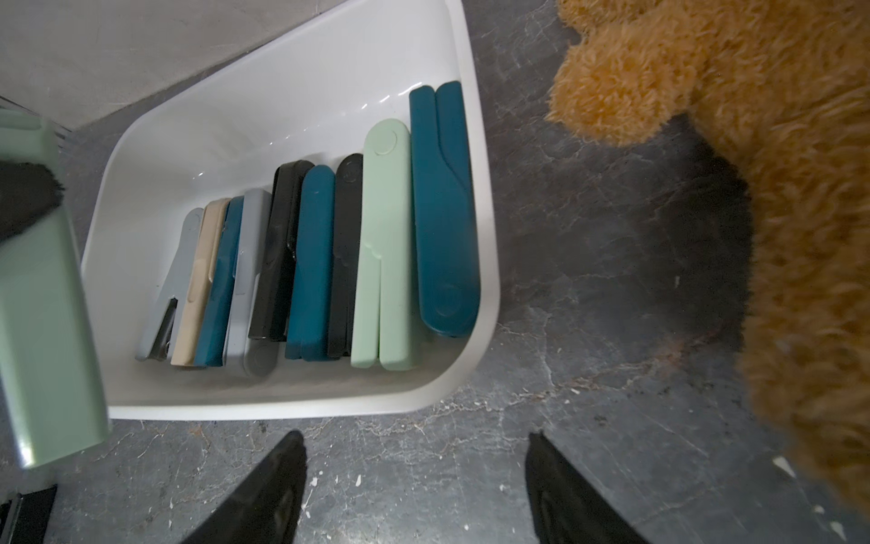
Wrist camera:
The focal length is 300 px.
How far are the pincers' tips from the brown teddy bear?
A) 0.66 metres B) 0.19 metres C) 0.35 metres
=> B
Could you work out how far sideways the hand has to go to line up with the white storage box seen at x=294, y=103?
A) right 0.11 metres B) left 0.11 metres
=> B
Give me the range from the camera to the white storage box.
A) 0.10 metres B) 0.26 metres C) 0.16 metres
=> B
